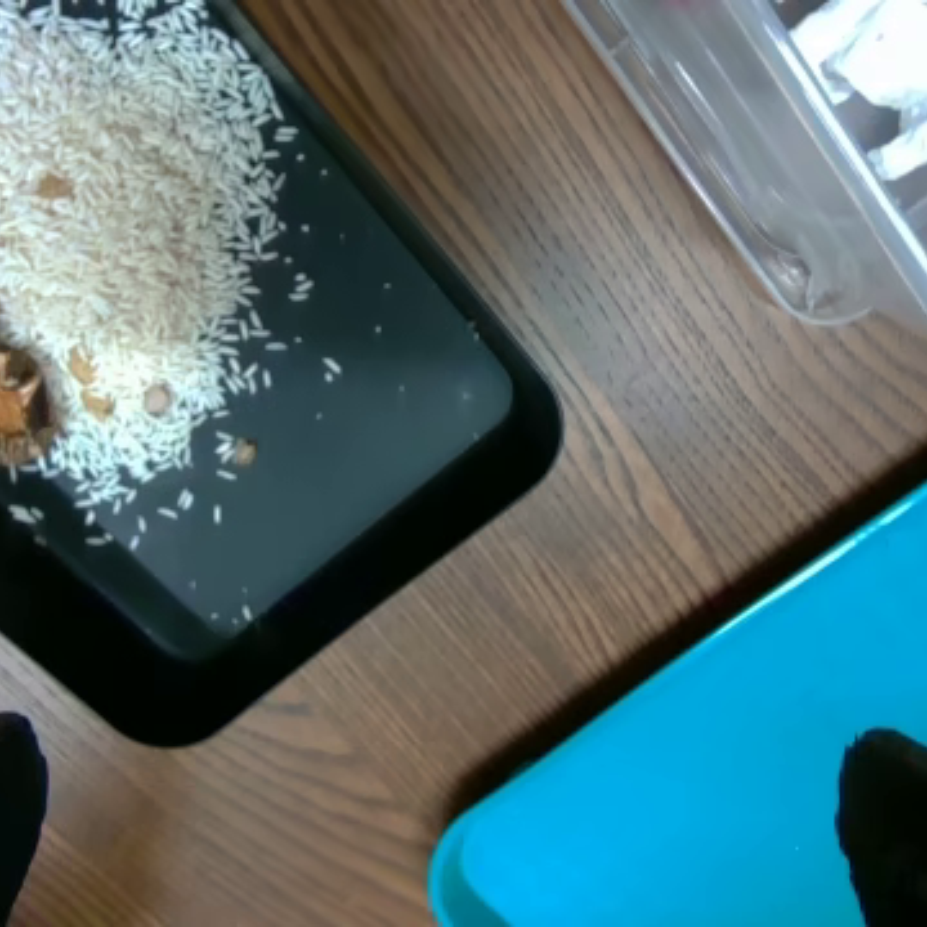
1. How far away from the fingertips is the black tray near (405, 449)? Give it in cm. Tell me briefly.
Roughly 20.5 centimeters.
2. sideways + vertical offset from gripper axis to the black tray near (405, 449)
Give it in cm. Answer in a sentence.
Go 1.5 centimeters to the left and 5.2 centimeters down.
